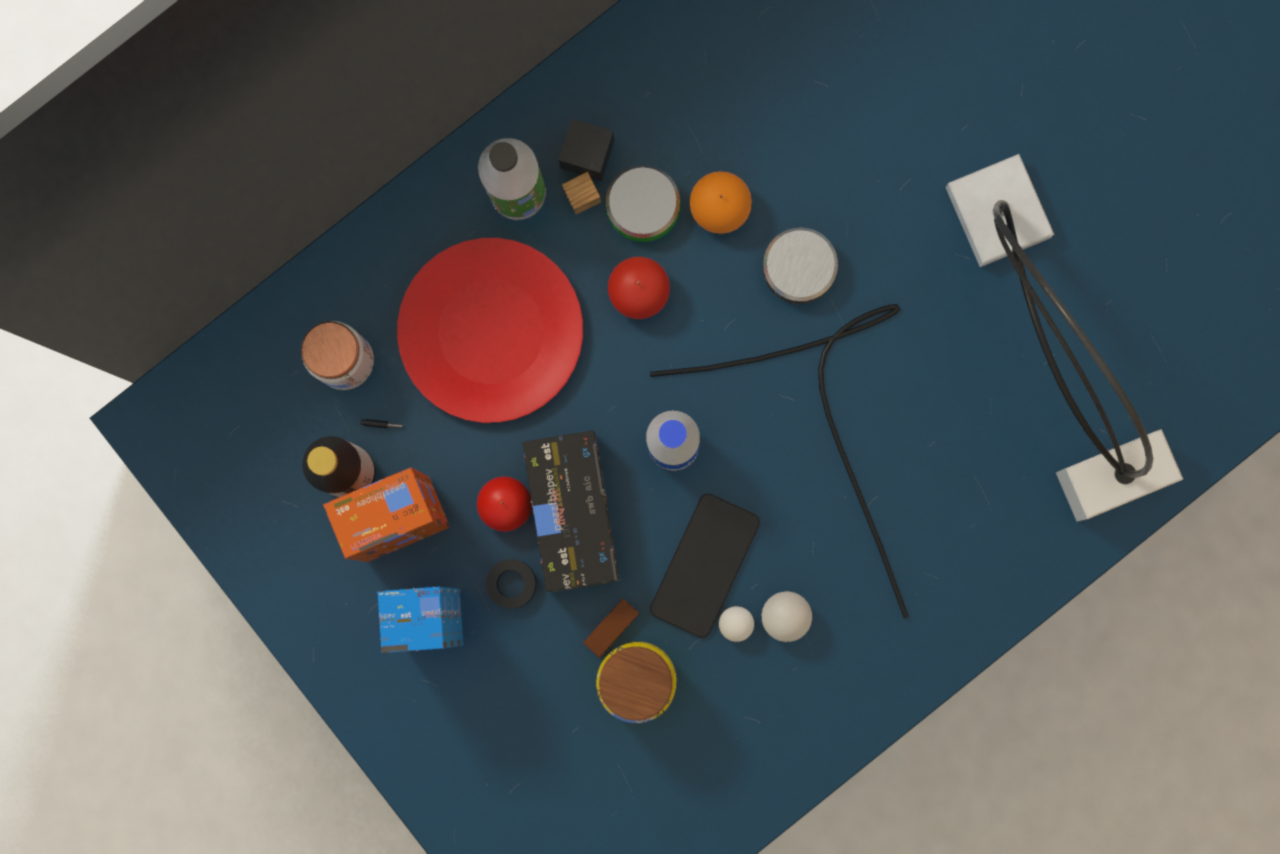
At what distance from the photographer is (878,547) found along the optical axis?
2.491m

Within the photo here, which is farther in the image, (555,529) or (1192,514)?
(1192,514)

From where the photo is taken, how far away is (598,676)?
7.816 ft

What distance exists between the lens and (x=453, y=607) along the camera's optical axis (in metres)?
2.421

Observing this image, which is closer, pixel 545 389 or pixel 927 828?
pixel 545 389

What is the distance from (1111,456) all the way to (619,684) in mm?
595

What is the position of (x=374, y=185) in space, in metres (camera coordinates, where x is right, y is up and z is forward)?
(-0.374, 0.340, 3.071)

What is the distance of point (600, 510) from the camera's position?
7.990 feet

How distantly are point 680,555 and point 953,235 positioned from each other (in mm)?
487

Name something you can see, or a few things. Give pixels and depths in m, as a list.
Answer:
- bottle [512,178]: 2.370 m

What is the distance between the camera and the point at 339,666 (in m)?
2.498

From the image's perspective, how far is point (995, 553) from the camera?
249.3 centimetres

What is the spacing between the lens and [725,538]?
98.13 inches

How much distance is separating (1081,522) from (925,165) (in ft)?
1.475

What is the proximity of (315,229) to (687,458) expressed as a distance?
890mm

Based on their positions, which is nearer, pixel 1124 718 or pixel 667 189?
pixel 667 189

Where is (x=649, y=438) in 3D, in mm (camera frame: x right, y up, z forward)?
(10, -13, 2393)

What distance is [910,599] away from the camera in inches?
98.04
